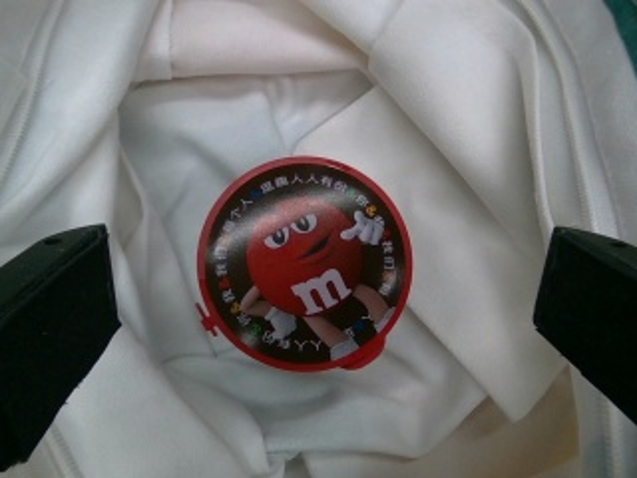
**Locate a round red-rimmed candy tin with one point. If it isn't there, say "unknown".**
(303, 263)

